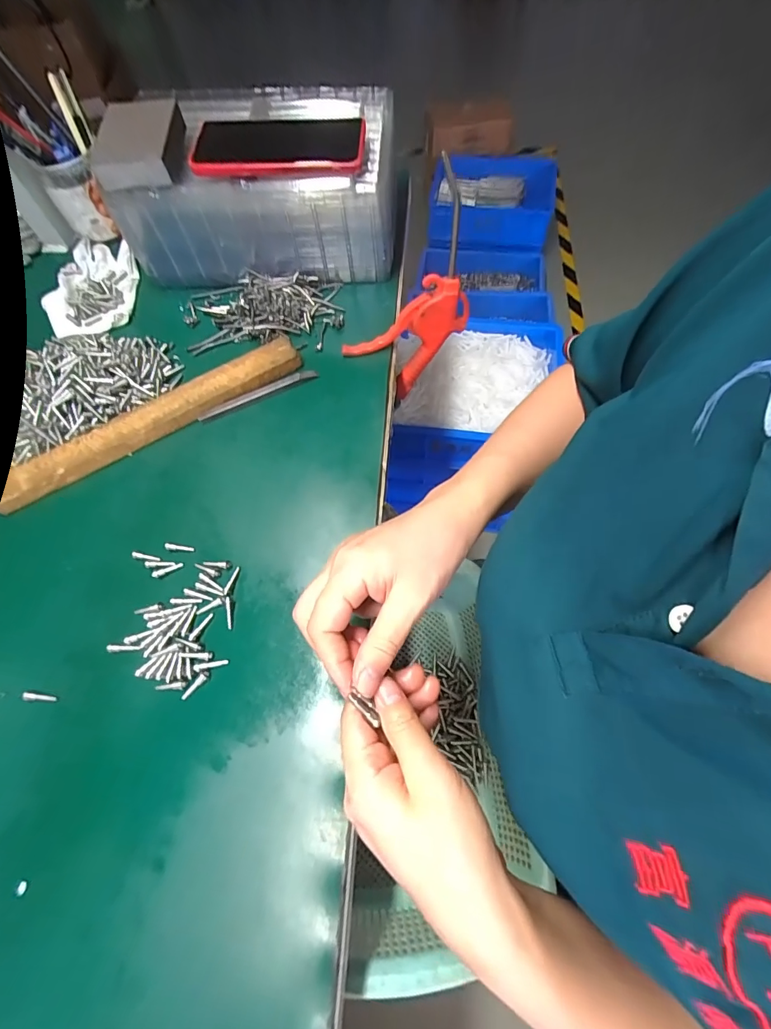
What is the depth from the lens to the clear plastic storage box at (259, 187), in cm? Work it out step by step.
Edges: (90, 167), (394, 157)
True size across the line of sight ≈ 33.1 cm
Size in pixels = √((394 − 90)² + (167 − 157)²) = 304 px
Focal length ≈ 440 px
Distance = focal length × true size / size in pixels = 440 × 33.1 / 304 = 47.9 cm
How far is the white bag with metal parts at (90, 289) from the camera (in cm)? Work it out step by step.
Edges: (41, 299), (136, 299)
True size across the line of sight ≈ 10.9 cm
Size in pixels = 136 − 41 = 95 px
Distance = focal length × true size / size in pixels = 440 × 10.9 / 95 = 50.5 cm
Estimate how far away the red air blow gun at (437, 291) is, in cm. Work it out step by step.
Edges: (448, 157), (344, 357)
True size across the line of sight ≈ 21.2 cm
Size in pixels = √((448 − 344)² + (357 − 157)²) = 225 px
Distance = focal length × true size / size in pixels = 440 × 21.2 / 225 = 41.5 cm
